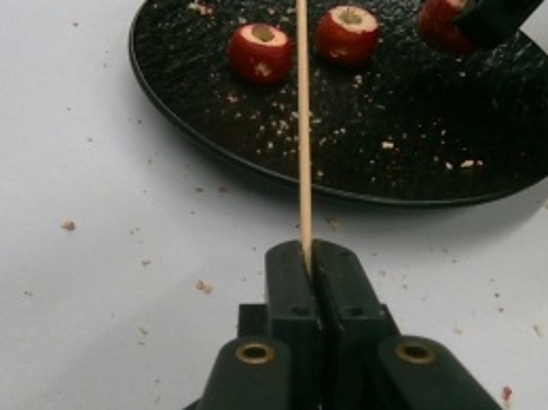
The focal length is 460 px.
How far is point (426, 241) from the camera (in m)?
0.177
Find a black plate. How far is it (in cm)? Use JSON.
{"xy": [443, 132], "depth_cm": 20.5}
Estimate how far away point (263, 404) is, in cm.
6.0
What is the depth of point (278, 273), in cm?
9.3
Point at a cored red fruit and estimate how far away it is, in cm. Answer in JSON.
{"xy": [345, 36], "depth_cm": 21.9}
